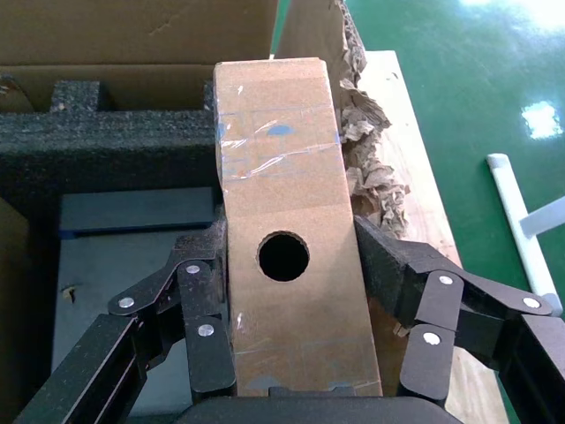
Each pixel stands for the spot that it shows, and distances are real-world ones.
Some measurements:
- Distance of the spot at pixel (x=162, y=281) relative to the spot at pixel (x=255, y=134)? A rough figure will do. Don't use digits.
- eight centimetres
- Give me the range from the camera to the spot at pixel (x=255, y=134). A rough figure will do. Don't use digits.
- sixteen centimetres
- Tell me the distance from the viewpoint to the spot at pixel (x=205, y=368). A rough figure will do. Don't use digits.
- eight centimetres
